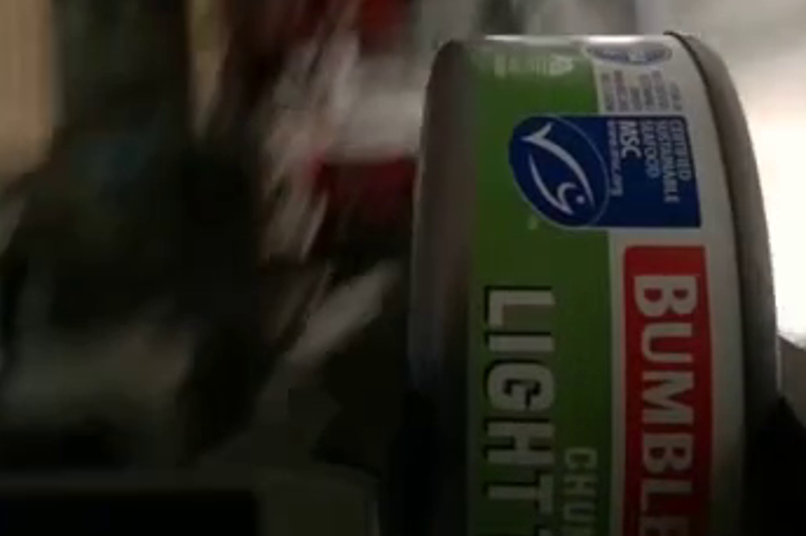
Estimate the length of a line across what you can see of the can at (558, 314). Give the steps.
Actual span ≈ 3.6 cm
Edges: (411, 314), (774, 314)
Span in the image = 774 - 411 = 363 px
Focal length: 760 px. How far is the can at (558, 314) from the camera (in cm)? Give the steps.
Depth = focal length · actual span / span in the image = 760 · 3.6 / 363 = 7.5 cm
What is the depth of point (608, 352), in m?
0.073
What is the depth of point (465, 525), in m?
0.073
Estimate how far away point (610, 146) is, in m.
0.080
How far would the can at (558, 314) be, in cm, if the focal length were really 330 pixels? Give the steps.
Depth = focal length · actual span / span in the image = 330 · 3.6 / 363 = 3.3 cm
